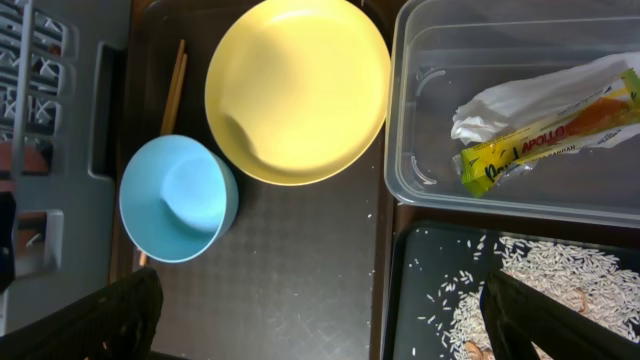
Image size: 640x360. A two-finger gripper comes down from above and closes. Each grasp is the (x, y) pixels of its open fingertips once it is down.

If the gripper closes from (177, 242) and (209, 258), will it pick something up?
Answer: No

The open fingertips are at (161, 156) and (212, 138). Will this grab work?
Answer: No

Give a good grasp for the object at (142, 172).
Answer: [[169, 270], [178, 219]]

